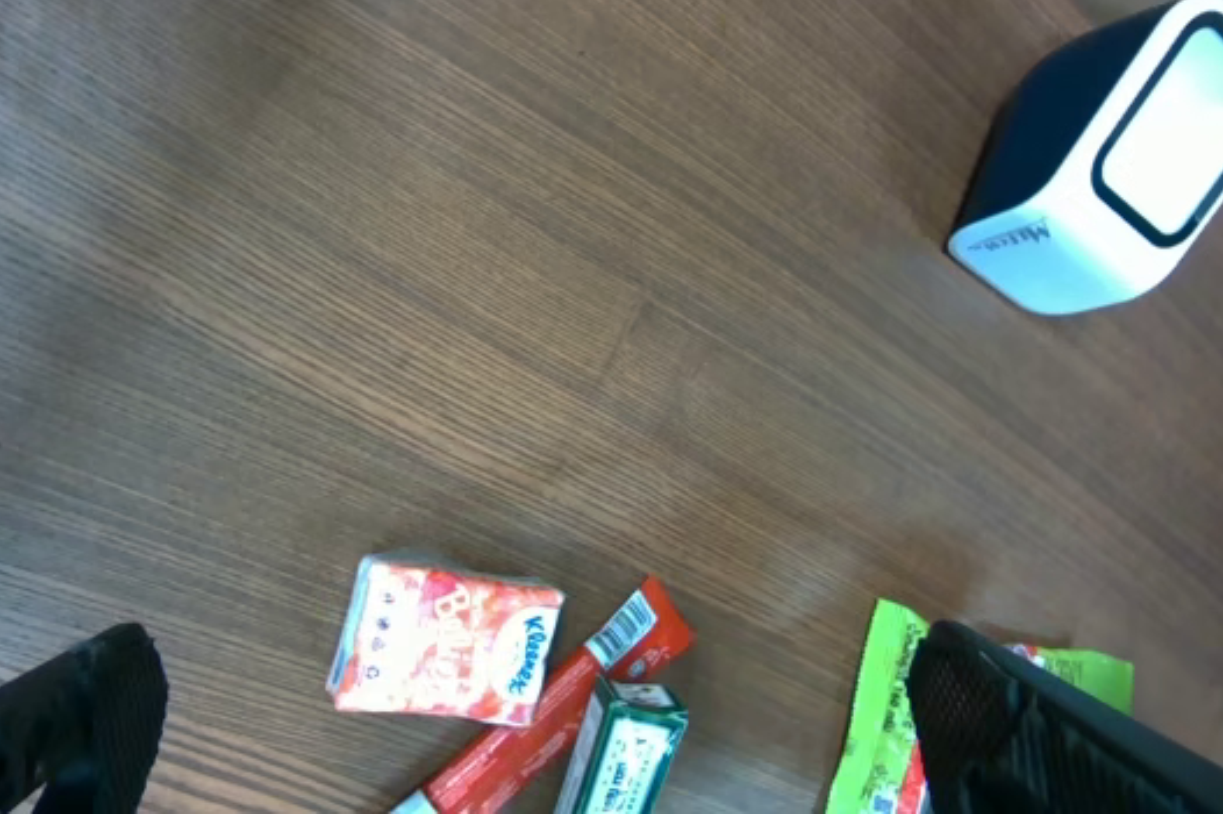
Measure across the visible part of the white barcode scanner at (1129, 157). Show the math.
True span ≈ 10.6 cm
Edge pixels: (1023, 79), (1210, 217)
Span in pixels = sqrt((1210 - 1023)^2 + (217 - 79)^2) = 232 px
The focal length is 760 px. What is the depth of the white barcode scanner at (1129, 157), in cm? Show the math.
Distance = focal length * true span / span in pixels = 760 * 10.6 / 232 = 34.7 cm
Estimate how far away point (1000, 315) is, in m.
0.398
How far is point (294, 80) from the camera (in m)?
0.272
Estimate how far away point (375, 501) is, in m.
0.283
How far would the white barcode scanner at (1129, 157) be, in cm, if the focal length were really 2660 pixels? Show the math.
Distance = focal length * true span / span in pixels = 2660 * 10.6 / 232 = 121.5 cm
